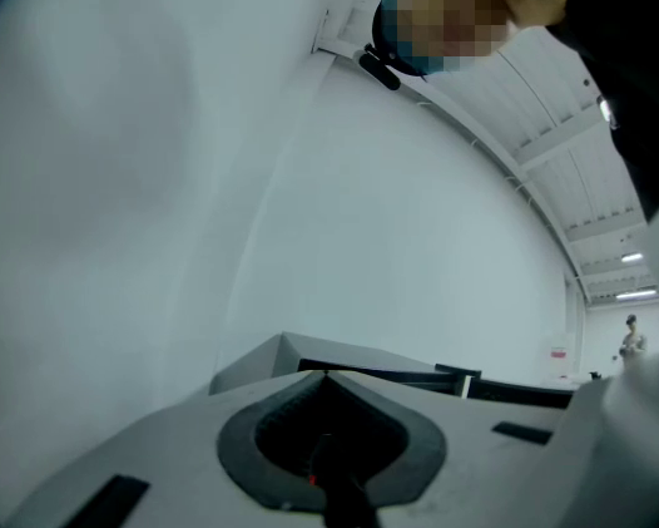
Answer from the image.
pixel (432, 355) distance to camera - 28.4 in.
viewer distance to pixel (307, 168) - 25.4 in.
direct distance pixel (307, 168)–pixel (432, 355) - 36.2 in.
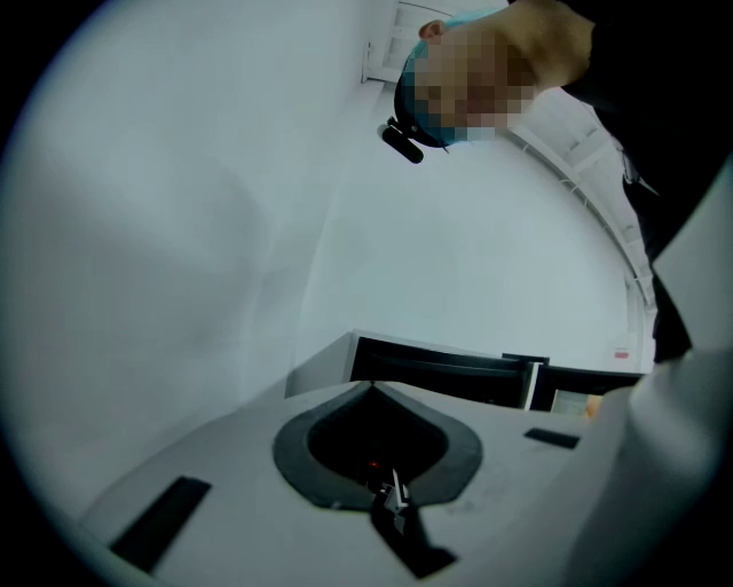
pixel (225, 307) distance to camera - 13.6 in.
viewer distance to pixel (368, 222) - 23.1 in.
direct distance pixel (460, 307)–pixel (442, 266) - 6.9 in.
